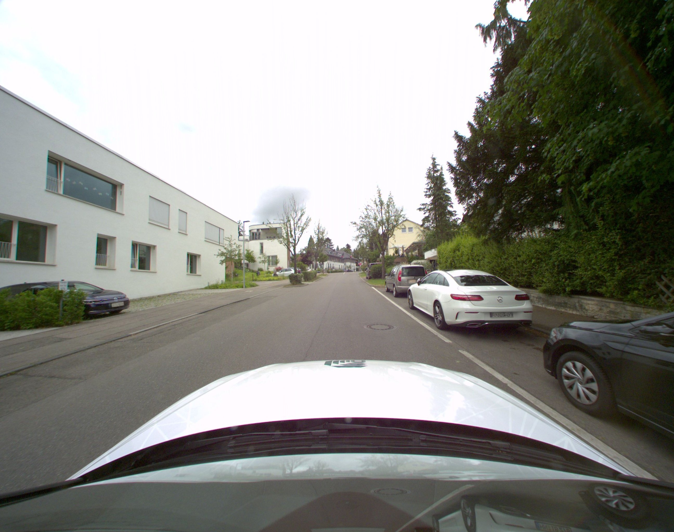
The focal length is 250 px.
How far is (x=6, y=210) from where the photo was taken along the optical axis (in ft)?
33.3

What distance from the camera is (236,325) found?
23.5 feet

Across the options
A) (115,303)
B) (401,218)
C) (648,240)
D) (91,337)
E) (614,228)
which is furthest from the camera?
(401,218)

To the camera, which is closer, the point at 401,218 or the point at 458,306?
the point at 458,306

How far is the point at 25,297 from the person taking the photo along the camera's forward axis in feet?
25.7

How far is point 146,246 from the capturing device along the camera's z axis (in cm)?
1763

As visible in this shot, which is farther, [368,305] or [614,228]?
[368,305]

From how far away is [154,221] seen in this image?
18094 mm

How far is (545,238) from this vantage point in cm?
741

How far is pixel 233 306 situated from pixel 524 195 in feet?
41.4

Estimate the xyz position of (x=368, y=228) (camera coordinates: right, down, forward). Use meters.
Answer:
(2.53, -3.39, 24.25)

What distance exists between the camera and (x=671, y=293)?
190 inches

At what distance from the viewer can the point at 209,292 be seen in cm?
1878

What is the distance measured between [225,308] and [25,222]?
950 cm

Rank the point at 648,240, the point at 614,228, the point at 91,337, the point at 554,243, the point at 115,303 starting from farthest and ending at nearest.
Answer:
the point at 115,303, the point at 554,243, the point at 91,337, the point at 614,228, the point at 648,240

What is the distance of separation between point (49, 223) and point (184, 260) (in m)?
9.64

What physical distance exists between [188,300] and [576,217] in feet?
54.5

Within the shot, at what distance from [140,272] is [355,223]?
16.4 meters

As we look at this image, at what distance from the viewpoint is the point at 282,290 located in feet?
60.0

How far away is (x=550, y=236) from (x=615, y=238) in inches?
77.0

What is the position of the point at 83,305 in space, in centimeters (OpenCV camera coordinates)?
(-856, 133, 837)

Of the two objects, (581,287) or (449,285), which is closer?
(449,285)

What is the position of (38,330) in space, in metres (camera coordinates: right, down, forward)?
(-9.15, 1.96, 7.62)
